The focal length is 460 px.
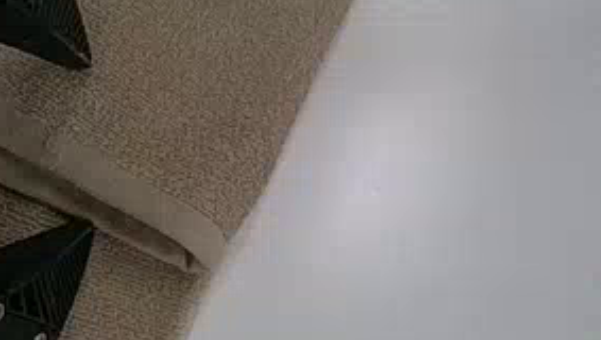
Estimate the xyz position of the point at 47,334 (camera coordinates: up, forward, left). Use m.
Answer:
(-0.055, 0.149, 0.084)

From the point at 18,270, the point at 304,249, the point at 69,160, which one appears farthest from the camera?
the point at 304,249

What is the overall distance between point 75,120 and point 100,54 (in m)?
0.034

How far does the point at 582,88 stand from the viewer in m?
0.492

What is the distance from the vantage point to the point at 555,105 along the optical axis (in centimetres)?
44.9

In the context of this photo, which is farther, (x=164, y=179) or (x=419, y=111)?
(x=419, y=111)

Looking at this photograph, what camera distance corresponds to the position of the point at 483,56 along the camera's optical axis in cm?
39.2

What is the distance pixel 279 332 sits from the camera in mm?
238

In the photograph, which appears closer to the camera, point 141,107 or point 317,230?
point 141,107

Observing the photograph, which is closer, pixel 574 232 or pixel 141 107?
pixel 141 107

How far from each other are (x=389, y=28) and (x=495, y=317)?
217mm

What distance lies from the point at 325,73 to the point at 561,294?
277 millimetres

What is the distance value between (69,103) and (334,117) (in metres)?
0.153

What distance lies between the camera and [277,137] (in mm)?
244

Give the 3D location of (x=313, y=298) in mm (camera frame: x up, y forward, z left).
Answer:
(-69, 254, -6)

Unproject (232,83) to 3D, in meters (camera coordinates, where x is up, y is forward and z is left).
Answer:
(0.045, 0.235, 0.036)

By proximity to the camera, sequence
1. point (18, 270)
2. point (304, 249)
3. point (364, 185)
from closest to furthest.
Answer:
1. point (18, 270)
2. point (304, 249)
3. point (364, 185)

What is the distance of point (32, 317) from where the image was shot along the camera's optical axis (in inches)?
5.57

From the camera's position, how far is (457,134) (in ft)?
1.161

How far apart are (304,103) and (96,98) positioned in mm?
120

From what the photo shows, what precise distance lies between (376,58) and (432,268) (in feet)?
0.472

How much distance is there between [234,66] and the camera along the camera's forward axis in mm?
238

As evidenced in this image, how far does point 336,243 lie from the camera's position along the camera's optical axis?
26.9cm
